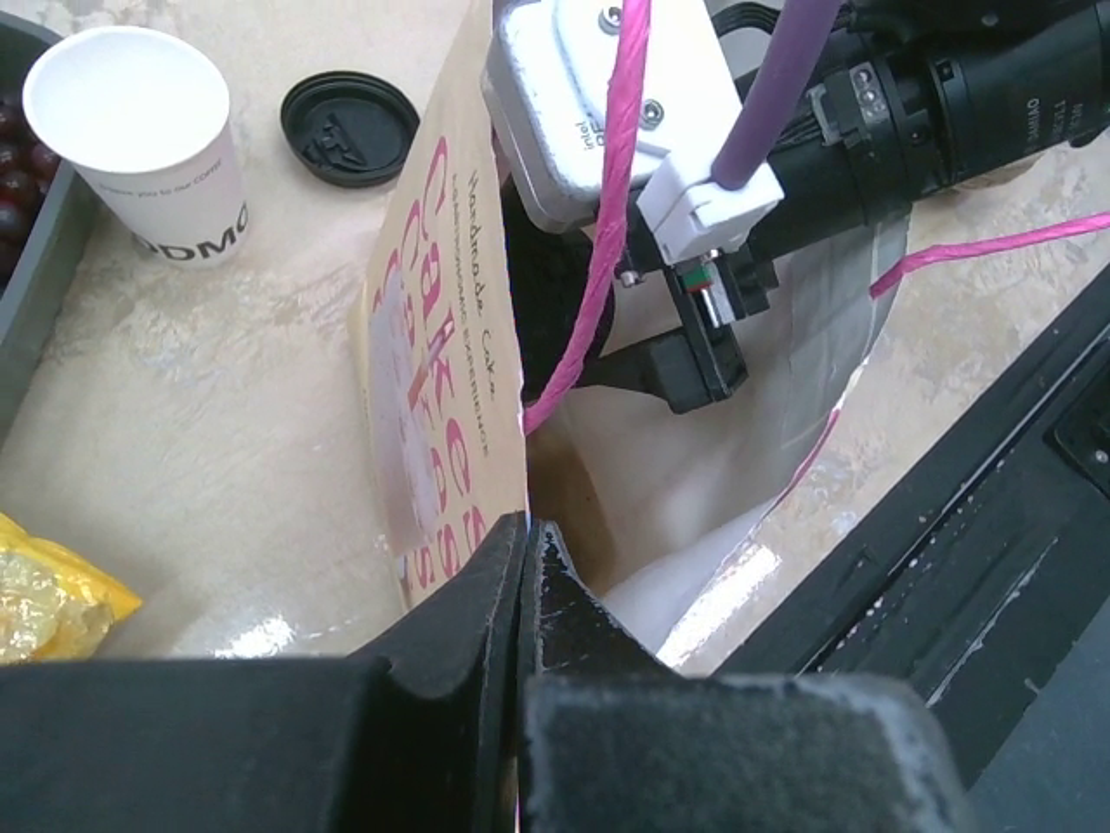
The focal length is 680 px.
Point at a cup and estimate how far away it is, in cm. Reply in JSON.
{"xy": [129, 103], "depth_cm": 33.1}
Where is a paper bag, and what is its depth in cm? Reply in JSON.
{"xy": [434, 339], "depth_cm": 18.4}
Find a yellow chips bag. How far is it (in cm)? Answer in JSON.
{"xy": [59, 606], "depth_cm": 28.7}
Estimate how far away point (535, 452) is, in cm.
40.9
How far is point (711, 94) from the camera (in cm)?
13.7
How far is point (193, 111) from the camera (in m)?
0.336
